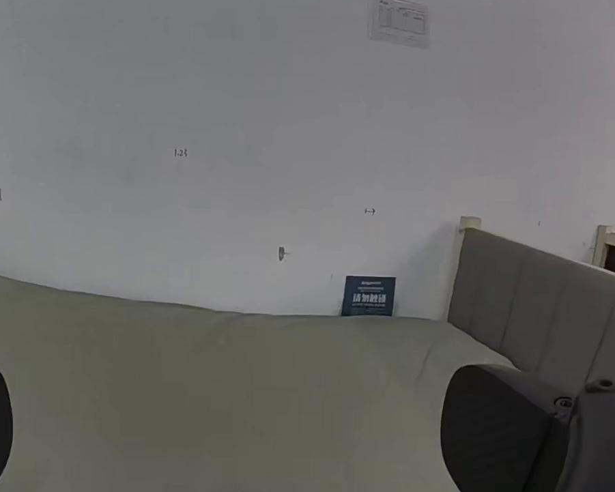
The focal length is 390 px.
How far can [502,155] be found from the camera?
4.278ft

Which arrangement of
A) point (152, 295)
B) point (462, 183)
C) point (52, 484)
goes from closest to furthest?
point (52, 484)
point (152, 295)
point (462, 183)

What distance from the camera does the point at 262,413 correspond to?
686 millimetres

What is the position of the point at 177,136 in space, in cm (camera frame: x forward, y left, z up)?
(107.2, 38.2, 32.1)

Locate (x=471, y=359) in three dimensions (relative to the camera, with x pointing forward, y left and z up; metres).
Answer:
(0.956, -0.432, -0.305)

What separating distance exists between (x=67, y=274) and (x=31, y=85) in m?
0.64

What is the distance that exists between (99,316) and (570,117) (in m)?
1.84

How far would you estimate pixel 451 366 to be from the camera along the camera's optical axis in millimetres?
933

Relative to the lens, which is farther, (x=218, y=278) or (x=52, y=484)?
(x=218, y=278)

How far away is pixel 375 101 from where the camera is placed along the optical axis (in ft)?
3.83

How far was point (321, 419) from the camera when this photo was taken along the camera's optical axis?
27.29 inches

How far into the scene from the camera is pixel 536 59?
1261 mm

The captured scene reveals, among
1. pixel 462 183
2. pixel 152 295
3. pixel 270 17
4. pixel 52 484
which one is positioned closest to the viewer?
pixel 52 484

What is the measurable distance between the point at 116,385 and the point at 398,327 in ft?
2.69

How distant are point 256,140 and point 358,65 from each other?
1.336 ft

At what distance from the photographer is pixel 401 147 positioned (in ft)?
4.00

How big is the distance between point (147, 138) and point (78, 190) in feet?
0.92

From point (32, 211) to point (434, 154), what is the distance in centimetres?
134.2

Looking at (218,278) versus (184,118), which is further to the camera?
(218,278)

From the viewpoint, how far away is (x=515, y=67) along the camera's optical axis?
1.25 m

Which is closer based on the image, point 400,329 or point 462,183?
point 400,329

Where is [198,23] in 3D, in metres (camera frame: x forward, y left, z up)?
(1.004, 0.315, 0.670)

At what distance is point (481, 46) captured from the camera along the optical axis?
1.20 metres
